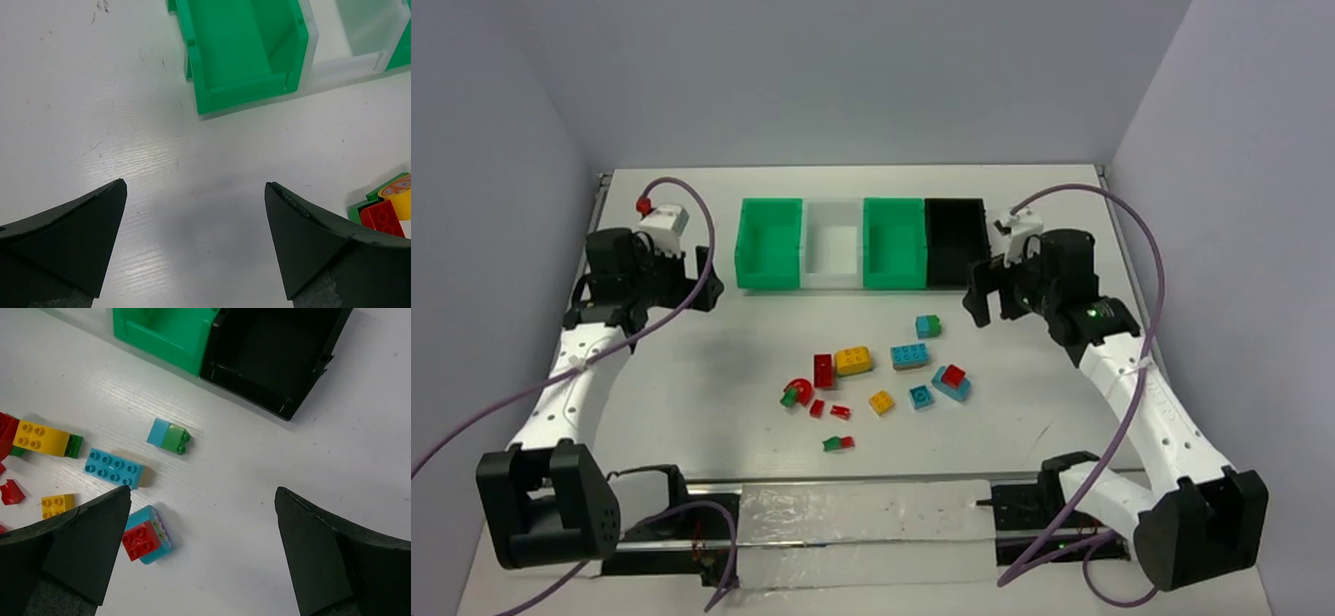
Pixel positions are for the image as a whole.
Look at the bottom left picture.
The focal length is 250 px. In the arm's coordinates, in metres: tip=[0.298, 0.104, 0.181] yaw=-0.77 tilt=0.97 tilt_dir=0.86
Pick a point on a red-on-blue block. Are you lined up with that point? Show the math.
Red-on-blue block: at (145, 534)
Spot straight below the gripper: (219, 487)
Error right in the image ≈ -0.076 m
Error up in the image ≈ -0.050 m
Image right, in the arm's axes = (cos(yaw), sin(yaw)) = (cos(-0.77), sin(-0.77)) = (0.718, -0.696)
Image up, in the arm's axes = (-sin(yaw), cos(yaw)) = (0.696, 0.718)
Move = error right × image right + error up × image up = -0.076 × (0.718, -0.696) + (-0.050) × (0.696, 0.718) = (-0.089, 0.017) m
Target = tip + move = (0.298, 0.104) + (-0.089, 0.017) = (0.209, 0.121) m
Length of the move = √((-0.089)² + 0.017²) = 0.091 m
Lined up (within 0.02 m)? 0.091 ≥ 0.02, so no
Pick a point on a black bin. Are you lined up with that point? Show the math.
Black bin: at (273, 353)
Spot straight below the gripper: (219, 487)
Error right in the image ≈ 0.071 m
Error up in the image ≈ 0.174 m
Image right, in the arm's axes = (cos(yaw), sin(yaw)) = (cos(-0.77), sin(-0.77)) = (0.718, -0.696)
Image up, in the arm's axes = (-sin(yaw), cos(yaw)) = (0.696, 0.718)
Move = error right × image right + error up × image up = 0.071 × (0.718, -0.696) + 0.174 × (0.696, 0.718) = (0.172, 0.076) m
Target = tip + move = (0.298, 0.104) + (0.172, 0.076) = (0.470, 0.180) m
Length of the move = √(0.172² + 0.076²) = 0.188 m
Lined up (within 0.02 m)? 0.188 ≥ 0.02, so no
